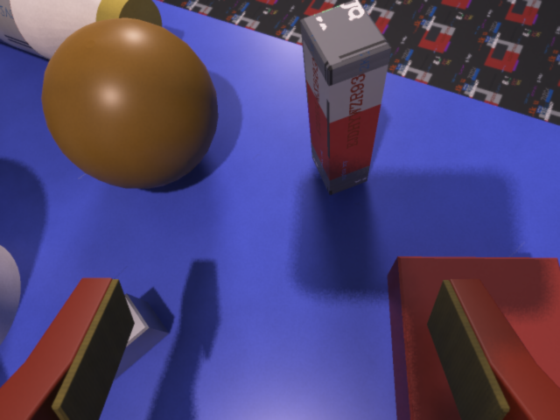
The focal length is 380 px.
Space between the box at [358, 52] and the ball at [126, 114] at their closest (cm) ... 3.8 centimetres
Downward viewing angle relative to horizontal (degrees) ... 65 degrees
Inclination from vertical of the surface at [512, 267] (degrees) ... 90 degrees
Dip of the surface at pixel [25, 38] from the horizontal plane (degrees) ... 83 degrees
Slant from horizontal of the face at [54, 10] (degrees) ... 53 degrees
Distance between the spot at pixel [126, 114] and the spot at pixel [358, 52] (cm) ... 7.7 centimetres
